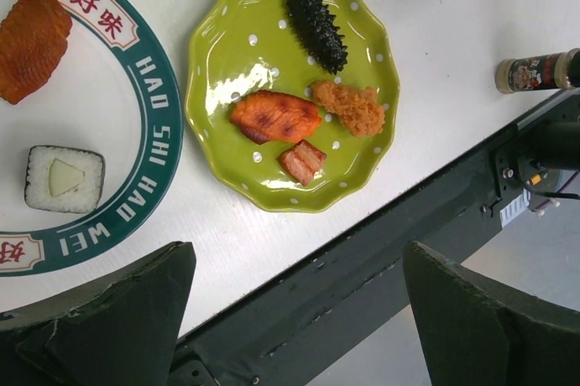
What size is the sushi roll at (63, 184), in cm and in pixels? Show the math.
Actual span ≈ 4.0 cm
Opposite edges: (61, 211), (67, 148)
Apparent span = √((67 − 61)² + (211 − 148)²) = 63 px
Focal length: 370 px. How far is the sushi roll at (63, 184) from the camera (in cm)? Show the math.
Depth = focal length × actual span / apparent span = 370 × 4.0 / 63 = 23.5 cm
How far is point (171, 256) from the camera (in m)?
0.125
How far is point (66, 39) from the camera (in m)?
0.222
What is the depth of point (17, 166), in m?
0.234
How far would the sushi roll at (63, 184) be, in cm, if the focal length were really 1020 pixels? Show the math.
Depth = focal length × actual span / apparent span = 1020 × 4.0 / 63 = 64.8 cm
